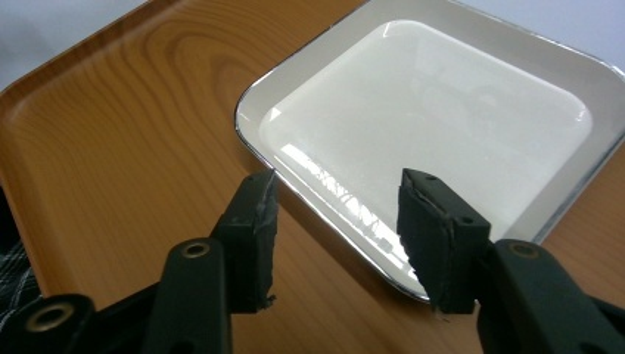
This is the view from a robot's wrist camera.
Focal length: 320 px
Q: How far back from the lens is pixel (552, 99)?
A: approximately 16.6 centimeters
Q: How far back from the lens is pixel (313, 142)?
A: approximately 17.7 centimeters
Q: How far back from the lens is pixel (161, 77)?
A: approximately 22.5 centimeters
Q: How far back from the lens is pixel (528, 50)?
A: approximately 17.3 centimeters
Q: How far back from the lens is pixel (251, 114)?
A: approximately 18.0 centimeters
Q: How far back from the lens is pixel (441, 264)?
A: approximately 7.4 centimeters
